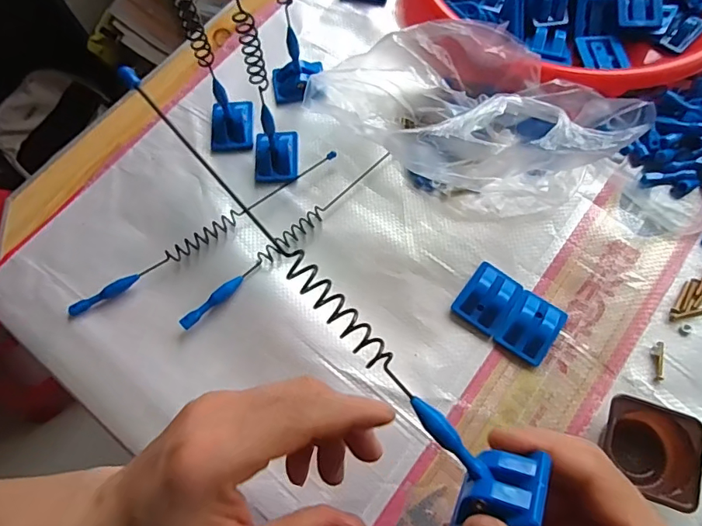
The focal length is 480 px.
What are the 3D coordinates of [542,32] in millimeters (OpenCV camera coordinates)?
(156, -188, 394)

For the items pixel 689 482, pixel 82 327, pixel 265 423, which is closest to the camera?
pixel 265 423

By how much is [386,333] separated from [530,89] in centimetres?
21.2

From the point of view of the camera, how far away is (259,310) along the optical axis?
34.5 cm

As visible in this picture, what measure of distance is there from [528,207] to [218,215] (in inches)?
9.18

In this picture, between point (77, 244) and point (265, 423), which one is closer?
point (265, 423)

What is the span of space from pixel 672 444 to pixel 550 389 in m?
0.072

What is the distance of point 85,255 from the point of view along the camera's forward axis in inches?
14.59

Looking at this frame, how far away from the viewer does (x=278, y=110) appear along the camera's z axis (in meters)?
0.412

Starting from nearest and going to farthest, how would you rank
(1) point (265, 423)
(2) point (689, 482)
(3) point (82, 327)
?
(1) point (265, 423) → (2) point (689, 482) → (3) point (82, 327)

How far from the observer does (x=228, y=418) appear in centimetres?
19.9

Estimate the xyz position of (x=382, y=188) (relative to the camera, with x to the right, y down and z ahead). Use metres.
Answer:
(0.025, -0.059, 0.380)

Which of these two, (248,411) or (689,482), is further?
(689,482)

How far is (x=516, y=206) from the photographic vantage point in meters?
0.363

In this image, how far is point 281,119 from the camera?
40.9cm

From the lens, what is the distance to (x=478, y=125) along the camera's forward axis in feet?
1.081

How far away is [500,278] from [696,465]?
0.155 meters

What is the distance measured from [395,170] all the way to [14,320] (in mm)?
308

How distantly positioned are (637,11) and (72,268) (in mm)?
497

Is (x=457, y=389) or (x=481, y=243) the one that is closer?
(x=457, y=389)

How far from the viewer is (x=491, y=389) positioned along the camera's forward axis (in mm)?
323

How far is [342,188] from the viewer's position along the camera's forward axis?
0.380 meters

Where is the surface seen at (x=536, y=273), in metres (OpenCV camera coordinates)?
(0.135, 0.008, 0.352)
